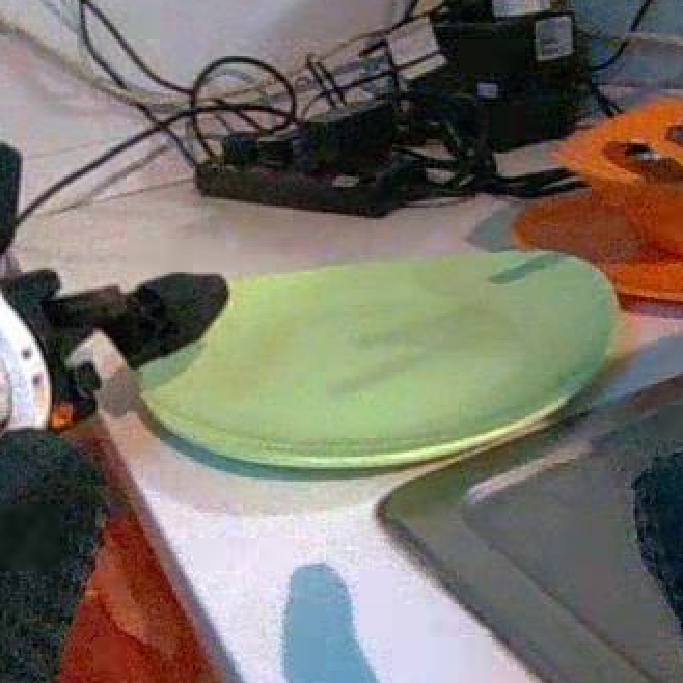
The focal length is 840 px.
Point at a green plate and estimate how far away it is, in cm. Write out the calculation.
Pixel: (401, 362)
Opposite edges: (141, 386), (608, 343)
Apparent size = √((608 - 141)² + (386 - 343)²) = 469 px
True size ≈ 20.9 cm
Distance from the camera = focal length × true size / apparent size = 840 × 20.9 / 469 = 37.4 cm
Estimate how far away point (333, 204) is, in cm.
64.7
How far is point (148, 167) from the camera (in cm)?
82.1
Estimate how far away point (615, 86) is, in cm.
72.7
